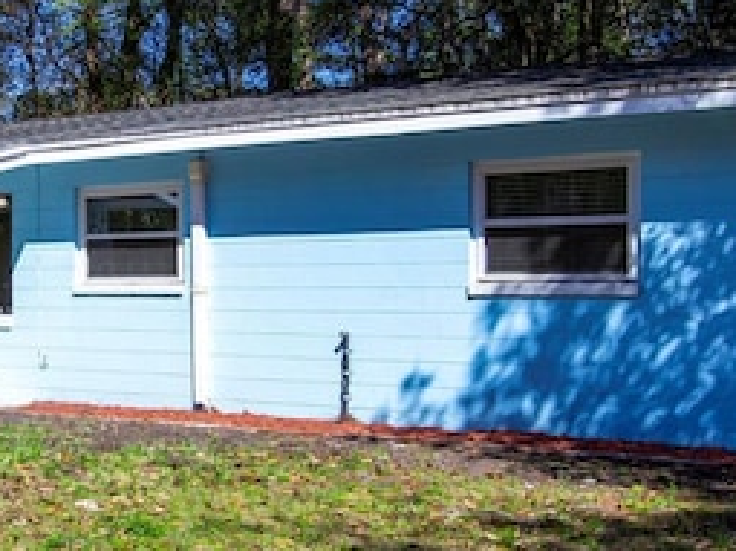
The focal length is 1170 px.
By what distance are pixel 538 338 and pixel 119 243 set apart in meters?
4.36

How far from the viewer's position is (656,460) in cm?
852

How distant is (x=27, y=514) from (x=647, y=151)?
5.29 meters

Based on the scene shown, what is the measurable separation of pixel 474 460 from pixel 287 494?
5.76 ft

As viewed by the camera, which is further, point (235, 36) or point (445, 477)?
point (235, 36)

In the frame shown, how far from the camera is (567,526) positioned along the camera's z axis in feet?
21.3

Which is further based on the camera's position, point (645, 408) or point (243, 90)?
point (243, 90)

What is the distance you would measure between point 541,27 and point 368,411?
11.1m

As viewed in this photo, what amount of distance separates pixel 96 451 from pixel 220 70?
58.8 feet

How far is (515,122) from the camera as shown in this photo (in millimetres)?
8998

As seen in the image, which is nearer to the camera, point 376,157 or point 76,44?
point 376,157

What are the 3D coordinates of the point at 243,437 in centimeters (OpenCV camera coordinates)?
(-102, 130, 948)

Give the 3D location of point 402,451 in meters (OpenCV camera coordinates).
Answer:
(0.23, 1.28, 8.73)

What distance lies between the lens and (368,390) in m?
10.3

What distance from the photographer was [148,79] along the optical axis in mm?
25979

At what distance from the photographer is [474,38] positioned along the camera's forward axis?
20448 mm

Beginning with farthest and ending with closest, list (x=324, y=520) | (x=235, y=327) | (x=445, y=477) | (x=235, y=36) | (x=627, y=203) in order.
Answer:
(x=235, y=36) → (x=235, y=327) → (x=627, y=203) → (x=445, y=477) → (x=324, y=520)

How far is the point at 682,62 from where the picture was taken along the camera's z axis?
9.71m

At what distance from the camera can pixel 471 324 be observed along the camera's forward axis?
386 inches

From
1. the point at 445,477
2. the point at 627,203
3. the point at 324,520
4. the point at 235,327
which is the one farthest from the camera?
the point at 235,327

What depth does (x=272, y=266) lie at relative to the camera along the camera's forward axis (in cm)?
1070

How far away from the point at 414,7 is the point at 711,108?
12.7m

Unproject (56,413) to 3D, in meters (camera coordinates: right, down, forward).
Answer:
(-2.97, 1.32, 10.93)
